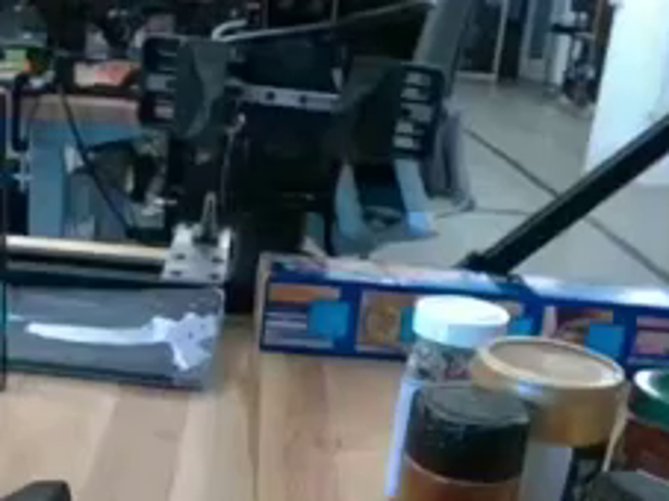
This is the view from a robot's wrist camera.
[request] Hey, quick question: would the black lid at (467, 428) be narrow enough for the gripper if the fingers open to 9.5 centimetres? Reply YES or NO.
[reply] YES
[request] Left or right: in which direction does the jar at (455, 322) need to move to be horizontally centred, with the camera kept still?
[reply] left
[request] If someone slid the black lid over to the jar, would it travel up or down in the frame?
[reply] up
